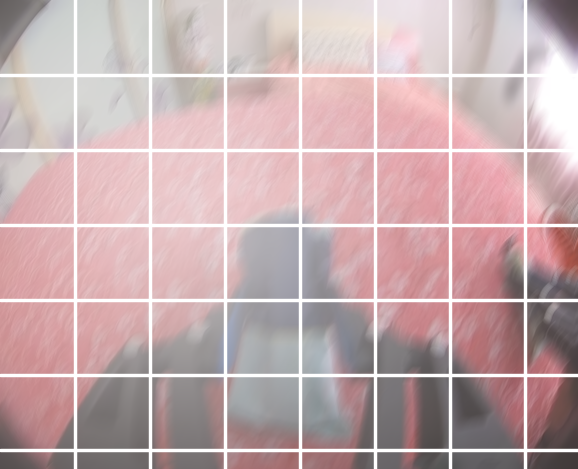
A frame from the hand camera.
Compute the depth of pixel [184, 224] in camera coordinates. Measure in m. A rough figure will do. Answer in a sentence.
The z-distance from the camera to pixel [184, 224] is 0.16 m.
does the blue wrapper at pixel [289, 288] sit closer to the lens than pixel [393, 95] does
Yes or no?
yes
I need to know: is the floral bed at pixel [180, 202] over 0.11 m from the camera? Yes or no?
yes
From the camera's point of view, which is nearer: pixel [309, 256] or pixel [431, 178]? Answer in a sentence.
Between pixel [309, 256] and pixel [431, 178], the one more in the foreground is pixel [309, 256].
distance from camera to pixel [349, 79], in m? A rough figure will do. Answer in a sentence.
Pixel [349, 79] is at a depth of 1.25 m.
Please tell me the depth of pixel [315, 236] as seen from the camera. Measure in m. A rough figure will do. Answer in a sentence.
From the lens, pixel [315, 236] is about 0.11 m away.
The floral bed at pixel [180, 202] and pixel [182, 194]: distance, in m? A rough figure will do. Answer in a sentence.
The straight-line distance between the floral bed at pixel [180, 202] and pixel [182, 194] is 0.01 m.
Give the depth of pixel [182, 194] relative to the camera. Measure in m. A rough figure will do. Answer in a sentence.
Pixel [182, 194] has a depth from the camera of 0.18 m.
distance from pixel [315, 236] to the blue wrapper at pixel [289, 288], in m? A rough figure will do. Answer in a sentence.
Between pixel [315, 236] and the blue wrapper at pixel [289, 288], the distance is 0.03 m.
